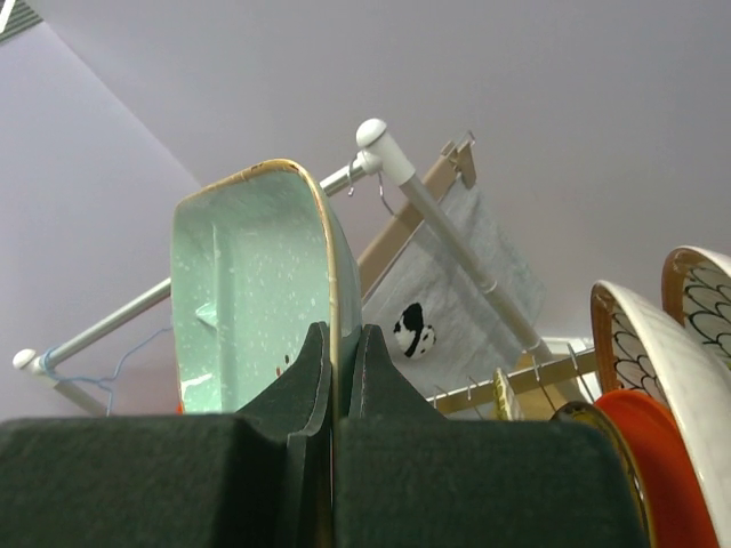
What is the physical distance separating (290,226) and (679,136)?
49.3cm

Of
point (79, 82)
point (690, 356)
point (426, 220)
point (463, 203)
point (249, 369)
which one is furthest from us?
point (79, 82)

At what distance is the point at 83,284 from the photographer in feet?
2.646

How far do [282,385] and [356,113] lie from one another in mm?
635

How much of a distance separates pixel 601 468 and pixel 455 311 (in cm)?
49.4

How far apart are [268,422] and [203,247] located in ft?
0.694

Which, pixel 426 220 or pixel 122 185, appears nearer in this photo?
pixel 426 220

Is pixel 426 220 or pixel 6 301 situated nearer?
pixel 426 220

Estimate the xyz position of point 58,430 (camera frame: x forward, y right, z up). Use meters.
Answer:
(0.034, -0.024, -0.012)

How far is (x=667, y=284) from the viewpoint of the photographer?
10.58 inches

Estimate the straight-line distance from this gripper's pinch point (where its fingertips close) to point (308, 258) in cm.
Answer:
5.7

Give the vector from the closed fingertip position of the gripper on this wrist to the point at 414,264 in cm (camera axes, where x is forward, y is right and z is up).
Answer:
(32.7, 5.4, 3.2)

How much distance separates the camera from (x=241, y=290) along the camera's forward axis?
0.790ft

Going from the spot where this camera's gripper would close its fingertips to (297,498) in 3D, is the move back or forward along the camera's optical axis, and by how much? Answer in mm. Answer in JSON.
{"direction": "back", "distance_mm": 93}

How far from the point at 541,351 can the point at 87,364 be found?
2.482ft

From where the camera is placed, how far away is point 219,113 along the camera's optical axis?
2.614 feet

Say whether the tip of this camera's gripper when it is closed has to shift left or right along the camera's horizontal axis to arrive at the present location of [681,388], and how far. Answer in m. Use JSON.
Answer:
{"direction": "right", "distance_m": 0.122}

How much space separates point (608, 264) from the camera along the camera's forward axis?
66.2 cm

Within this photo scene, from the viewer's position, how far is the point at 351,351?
0.116 m

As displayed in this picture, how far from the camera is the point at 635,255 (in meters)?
0.627

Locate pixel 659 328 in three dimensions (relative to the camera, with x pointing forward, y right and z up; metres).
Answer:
(0.189, 0.124, -0.022)

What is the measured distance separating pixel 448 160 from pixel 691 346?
1.111 ft

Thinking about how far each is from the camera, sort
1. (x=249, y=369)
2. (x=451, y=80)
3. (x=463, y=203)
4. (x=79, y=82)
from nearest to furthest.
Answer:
(x=249, y=369), (x=463, y=203), (x=451, y=80), (x=79, y=82)

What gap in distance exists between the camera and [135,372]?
0.845 meters

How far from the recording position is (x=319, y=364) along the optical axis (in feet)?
0.347

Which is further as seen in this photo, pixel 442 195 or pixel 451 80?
pixel 451 80

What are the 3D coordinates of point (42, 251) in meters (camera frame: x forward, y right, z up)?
(0.769, -0.565, 0.043)
